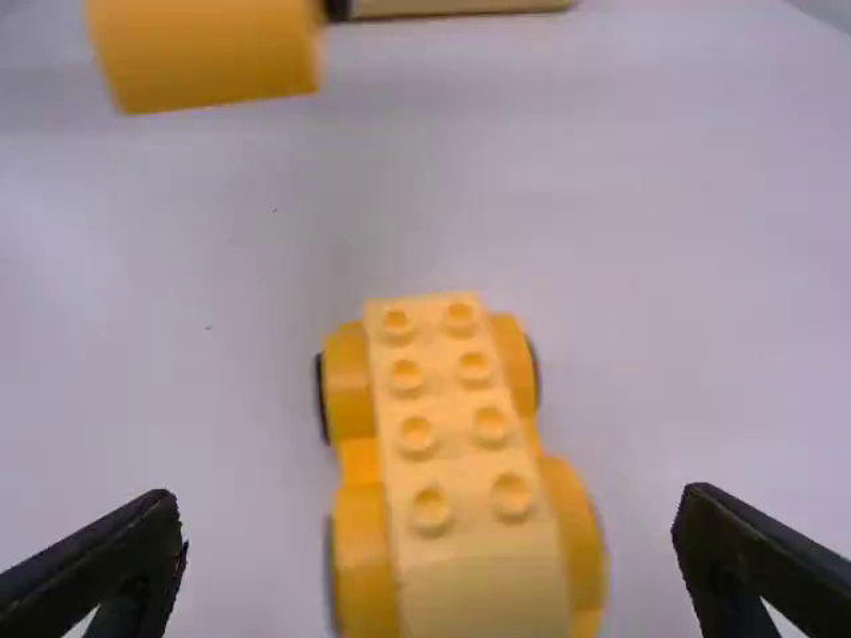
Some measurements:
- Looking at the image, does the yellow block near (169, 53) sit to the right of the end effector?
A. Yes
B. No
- B
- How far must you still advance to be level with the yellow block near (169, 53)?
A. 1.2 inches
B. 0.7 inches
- B
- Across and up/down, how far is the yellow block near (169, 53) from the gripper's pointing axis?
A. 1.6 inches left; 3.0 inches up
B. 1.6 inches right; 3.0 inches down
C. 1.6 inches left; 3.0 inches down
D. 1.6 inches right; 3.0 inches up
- A
